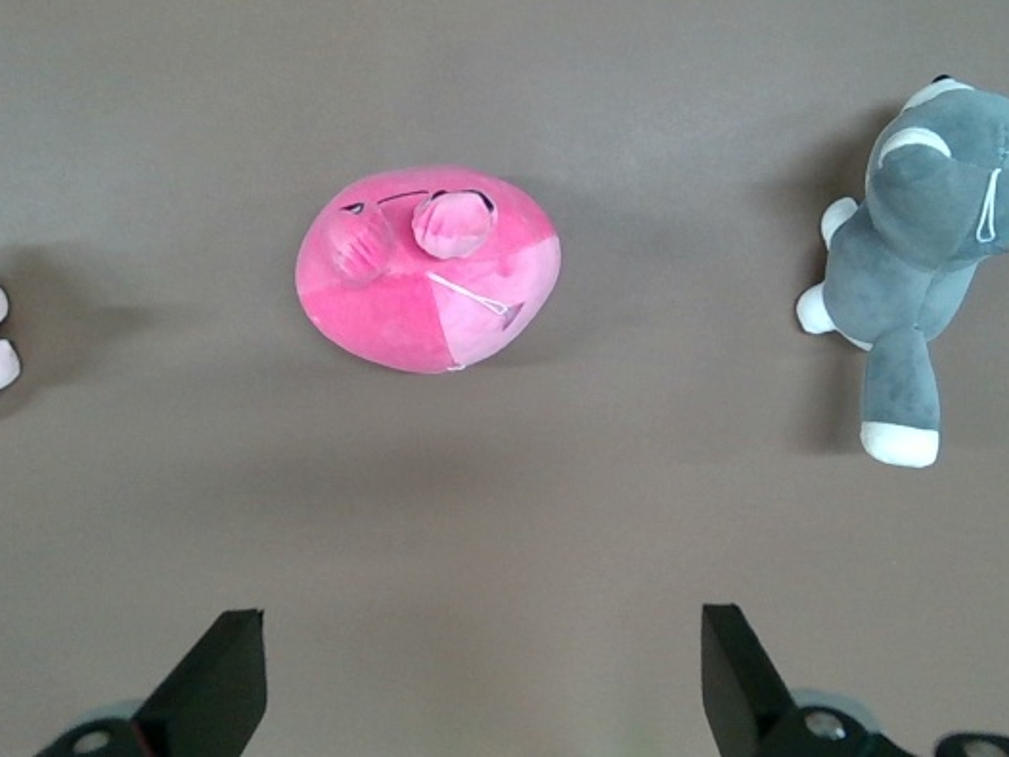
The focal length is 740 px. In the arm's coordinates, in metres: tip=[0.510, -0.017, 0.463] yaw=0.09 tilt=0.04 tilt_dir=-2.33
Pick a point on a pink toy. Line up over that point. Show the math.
Pink toy: at (427, 265)
Where the gripper would land: (530, 342)
Error right in the image ≈ -0.060 m
Error up in the image ≈ 0.070 m
Image right, in the arm's axes = (cos(yaw), sin(yaw)) = (cos(0.09), sin(0.09)) = (0.996, 0.090)
Image up, in the arm's axes = (-sin(yaw), cos(yaw)) = (-0.090, 0.996)
Move = error right · image right + error up · image up = -0.060 · (0.996, 0.090) + 0.070 · (-0.090, 0.996) = (-0.066, 0.064) m
Target = tip + move = (0.510, -0.017) + (-0.066, 0.064) = (0.444, 0.047) m
Distance to move = √((-0.066)² + 0.064²) = 0.092 m
Lined up before the move (within 0.02 m)? 0.092 ≥ 0.02, so no
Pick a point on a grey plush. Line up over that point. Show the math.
Grey plush: at (969, 169)
Where the gripper would land: (530, 342)
Error right in the image ≈ 0.279 m
Error up in the image ≈ 0.126 m
Image right, in the arm's axes = (cos(yaw), sin(yaw)) = (cos(0.09), sin(0.09)) = (0.996, 0.090)
Image up, in the arm's axes = (-sin(yaw), cos(yaw)) = (-0.090, 0.996)
Move = error right · image right + error up · image up = 0.279 · (0.996, 0.090) + 0.126 · (-0.090, 0.996) = (0.267, 0.151) m
Target = tip + move = (0.510, -0.017) + (0.267, 0.151) = (0.777, 0.134) m
Distance to move = √(0.267² + 0.151²) = 0.307 m
Lined up before the move (within 0.02 m)? 0.307 ≥ 0.02, so no
